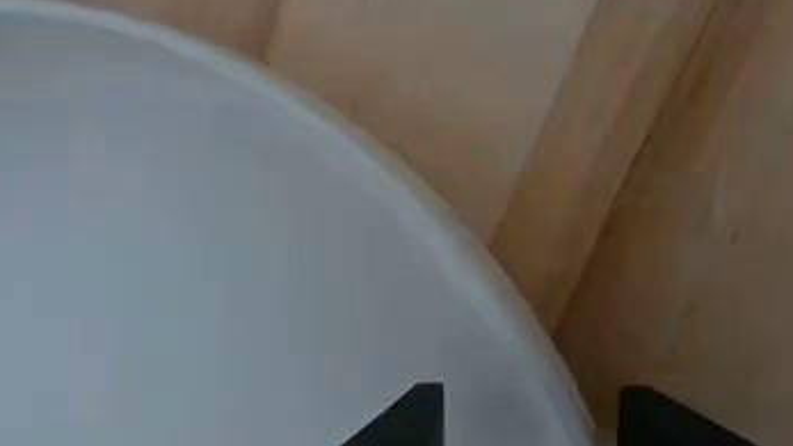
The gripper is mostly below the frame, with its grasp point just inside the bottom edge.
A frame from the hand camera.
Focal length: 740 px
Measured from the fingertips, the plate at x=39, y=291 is 3.6 in away.
